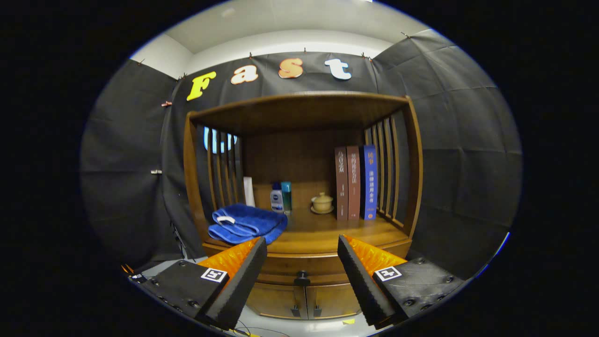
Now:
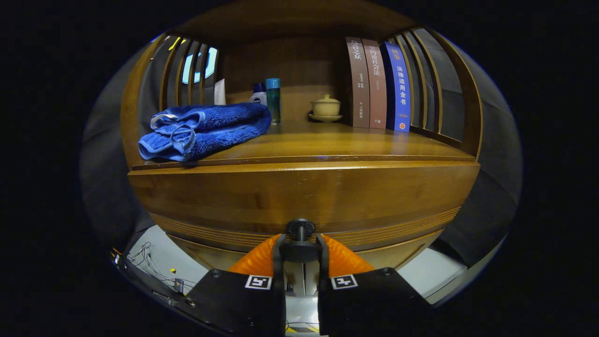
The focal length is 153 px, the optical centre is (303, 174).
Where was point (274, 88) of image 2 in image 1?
[287, 192]
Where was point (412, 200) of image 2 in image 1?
hidden
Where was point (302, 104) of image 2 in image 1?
[306, 196]
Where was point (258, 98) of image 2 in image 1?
[276, 194]
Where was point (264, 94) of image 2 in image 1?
[280, 193]
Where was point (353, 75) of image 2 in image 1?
[337, 186]
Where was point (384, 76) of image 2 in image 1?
[359, 183]
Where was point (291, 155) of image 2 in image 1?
[298, 253]
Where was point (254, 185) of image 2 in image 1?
[285, 263]
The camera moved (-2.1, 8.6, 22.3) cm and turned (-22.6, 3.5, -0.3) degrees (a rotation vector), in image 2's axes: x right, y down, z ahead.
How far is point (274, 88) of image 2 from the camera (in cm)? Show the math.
Match in image 1: (287, 192)
Lens distortion: too large to triangulate
Estimated depth ~ 30.4 cm
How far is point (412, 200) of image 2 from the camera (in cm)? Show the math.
Match in image 1: hidden, so can't triangulate
Estimated depth ~ 11.8 cm
